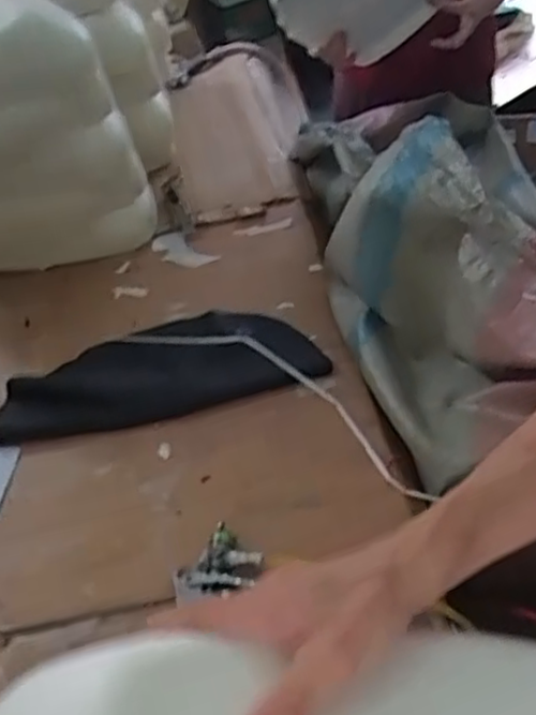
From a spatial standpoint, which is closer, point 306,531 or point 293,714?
point 293,714

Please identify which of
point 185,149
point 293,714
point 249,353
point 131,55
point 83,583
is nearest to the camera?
point 293,714

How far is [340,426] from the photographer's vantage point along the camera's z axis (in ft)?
3.243

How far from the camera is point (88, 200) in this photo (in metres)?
1.356

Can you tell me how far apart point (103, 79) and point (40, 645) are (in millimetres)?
851

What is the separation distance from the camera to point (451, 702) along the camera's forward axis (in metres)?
0.366

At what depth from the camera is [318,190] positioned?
1418mm

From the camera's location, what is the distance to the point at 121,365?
1106mm

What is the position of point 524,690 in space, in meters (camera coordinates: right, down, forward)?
(0.130, 0.169, 0.365)

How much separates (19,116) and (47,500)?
599 millimetres

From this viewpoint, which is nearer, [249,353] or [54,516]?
[54,516]

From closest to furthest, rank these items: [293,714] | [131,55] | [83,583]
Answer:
[293,714] < [83,583] < [131,55]

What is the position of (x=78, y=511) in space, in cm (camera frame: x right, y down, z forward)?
(-22.9, 18.9, 93.1)

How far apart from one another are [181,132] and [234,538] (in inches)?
35.68

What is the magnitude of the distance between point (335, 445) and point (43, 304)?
0.575 meters

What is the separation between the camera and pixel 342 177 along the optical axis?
1.303m

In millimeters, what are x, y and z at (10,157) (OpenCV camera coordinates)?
(-394, -306, 1229)

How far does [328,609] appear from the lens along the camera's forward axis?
0.380 metres

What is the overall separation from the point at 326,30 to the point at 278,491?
31.37 inches

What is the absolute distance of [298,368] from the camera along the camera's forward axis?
3.542ft

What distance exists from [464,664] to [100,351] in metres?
0.858

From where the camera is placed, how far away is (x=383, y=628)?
378mm

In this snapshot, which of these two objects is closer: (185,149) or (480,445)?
(480,445)
